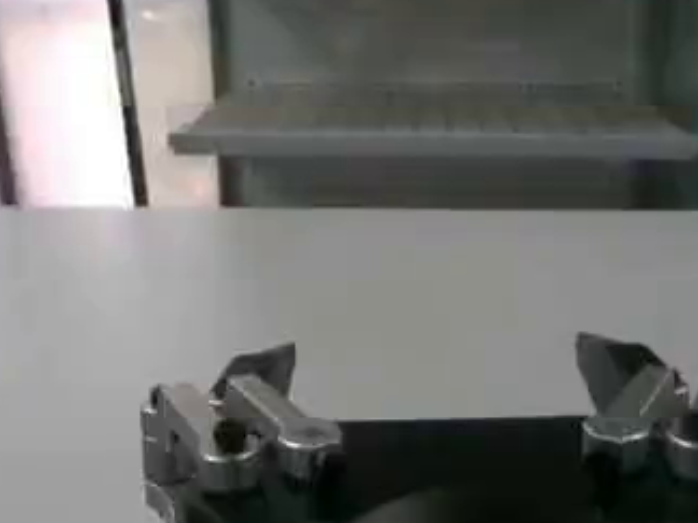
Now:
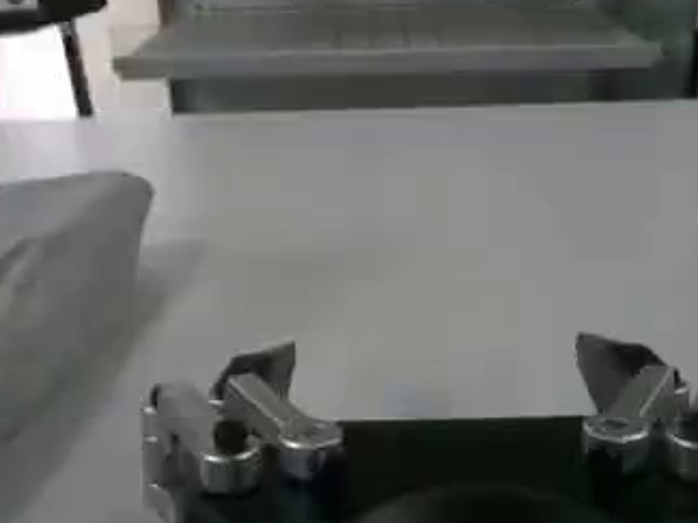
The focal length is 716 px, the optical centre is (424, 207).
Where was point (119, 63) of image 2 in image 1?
[173, 138]
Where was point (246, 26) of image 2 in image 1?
[295, 105]
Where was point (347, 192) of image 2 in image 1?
[389, 300]
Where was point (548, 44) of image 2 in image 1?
[589, 133]
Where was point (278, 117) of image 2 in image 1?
[325, 212]
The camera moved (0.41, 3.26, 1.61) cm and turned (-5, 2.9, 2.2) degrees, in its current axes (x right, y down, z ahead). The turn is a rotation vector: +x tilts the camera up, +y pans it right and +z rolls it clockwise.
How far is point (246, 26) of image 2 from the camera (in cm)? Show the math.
In image 1: (295, 105)
Lens distortion: small
Corrected for the turn = (295, 105) rotated by (5, -2.9, -2.2) degrees = (250, 45)
Disparity in y = 45 - 26 = 19 px
Pixels from centre = 45 - 207 = -162 px
Depth = (focal length × move down - pixels from centre × move ahead) / disparity = (716 × 3.26 - (-162) × 1.61) / 19 = (2334.16 - (-260.82)) / 19 = 2594.98 / 19 = 136.6 cm
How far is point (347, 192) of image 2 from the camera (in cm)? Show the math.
In image 1: (389, 300)
Lens distortion: small
Corrected for the turn = (389, 300) rotated by (5, -2.9, -2.2) degrees = (355, 239)
Disparity in y = 239 - 192 = 47 px
Pixels from centre = 239 - 207 = 32 px
Depth = (focal length × move down - pixels from centre × move ahead) / disparity = (716 × 3.26 - 32 × 1.61) / 47 = (2334.16 - 51.52) / 47 = 2282.64 / 47 = 48.6 cm
